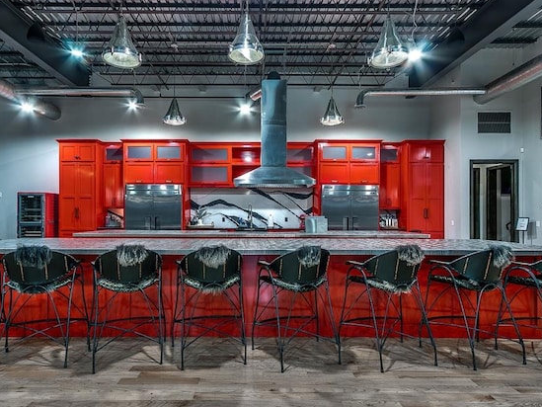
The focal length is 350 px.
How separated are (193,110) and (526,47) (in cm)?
642

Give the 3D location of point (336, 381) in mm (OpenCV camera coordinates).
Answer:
(452, 1239, 2478)

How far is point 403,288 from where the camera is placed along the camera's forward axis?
2.73 m

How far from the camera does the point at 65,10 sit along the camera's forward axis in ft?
15.7

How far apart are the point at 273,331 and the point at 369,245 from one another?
1202mm

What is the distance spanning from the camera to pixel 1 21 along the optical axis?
4.40 metres

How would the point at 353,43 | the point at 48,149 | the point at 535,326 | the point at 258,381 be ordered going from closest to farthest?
the point at 258,381 → the point at 535,326 → the point at 353,43 → the point at 48,149

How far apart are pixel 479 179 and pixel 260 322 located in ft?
22.2

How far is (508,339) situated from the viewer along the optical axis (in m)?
3.08

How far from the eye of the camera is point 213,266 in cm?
266

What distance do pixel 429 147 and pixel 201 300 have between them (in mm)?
5802

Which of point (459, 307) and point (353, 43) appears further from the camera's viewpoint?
point (353, 43)

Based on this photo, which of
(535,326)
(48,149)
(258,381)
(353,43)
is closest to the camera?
(258,381)

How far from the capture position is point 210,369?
8.67 feet

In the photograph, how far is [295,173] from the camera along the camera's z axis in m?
4.82

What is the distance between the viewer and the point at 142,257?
8.76ft

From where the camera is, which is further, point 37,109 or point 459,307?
point 37,109

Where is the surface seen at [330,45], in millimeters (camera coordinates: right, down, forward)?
(978, -2605, 5863)

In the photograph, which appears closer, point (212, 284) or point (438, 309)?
point (212, 284)

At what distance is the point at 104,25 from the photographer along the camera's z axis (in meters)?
5.29

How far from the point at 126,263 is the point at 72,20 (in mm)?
4543

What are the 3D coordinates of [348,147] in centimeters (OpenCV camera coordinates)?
(158, -113, 720)

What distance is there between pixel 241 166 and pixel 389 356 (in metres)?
5.25
